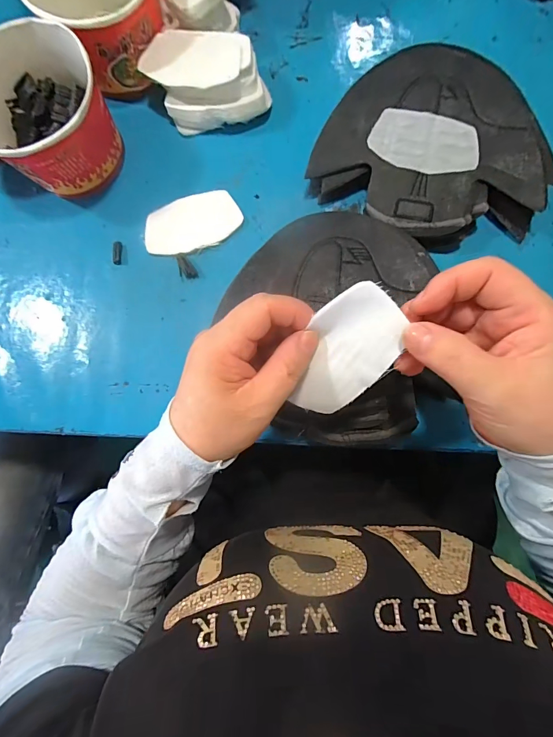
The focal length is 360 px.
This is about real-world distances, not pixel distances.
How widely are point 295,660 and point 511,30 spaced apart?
0.587 metres

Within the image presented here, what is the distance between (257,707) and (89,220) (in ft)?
1.331

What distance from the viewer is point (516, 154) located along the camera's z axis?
0.319 metres

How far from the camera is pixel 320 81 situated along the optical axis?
0.384 meters

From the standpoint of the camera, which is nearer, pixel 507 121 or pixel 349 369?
pixel 349 369

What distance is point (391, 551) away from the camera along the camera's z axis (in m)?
0.208

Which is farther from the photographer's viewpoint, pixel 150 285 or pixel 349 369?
pixel 150 285

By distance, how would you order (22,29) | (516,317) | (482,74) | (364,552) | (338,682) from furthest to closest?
1. (482,74)
2. (22,29)
3. (364,552)
4. (516,317)
5. (338,682)

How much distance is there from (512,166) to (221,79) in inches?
10.67

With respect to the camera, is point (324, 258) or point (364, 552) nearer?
point (364, 552)

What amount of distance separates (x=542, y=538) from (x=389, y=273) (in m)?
0.220

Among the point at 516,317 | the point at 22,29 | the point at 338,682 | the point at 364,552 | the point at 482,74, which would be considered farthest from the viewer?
the point at 482,74

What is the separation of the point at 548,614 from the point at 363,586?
0.308 ft

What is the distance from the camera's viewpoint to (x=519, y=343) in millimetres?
183

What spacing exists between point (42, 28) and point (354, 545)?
482 mm

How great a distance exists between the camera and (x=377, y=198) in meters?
0.332

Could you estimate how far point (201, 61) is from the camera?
0.343 m

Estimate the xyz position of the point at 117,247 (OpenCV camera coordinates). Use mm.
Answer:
(-158, -120, 360)

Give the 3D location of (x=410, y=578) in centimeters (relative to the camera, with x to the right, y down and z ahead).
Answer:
(7.1, 11.1, 19.3)

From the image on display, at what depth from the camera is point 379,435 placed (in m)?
0.301

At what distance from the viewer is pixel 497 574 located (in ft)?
0.649

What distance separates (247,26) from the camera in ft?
1.288

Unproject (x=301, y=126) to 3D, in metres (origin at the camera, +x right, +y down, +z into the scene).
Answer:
(0.025, -0.251, 0.376)
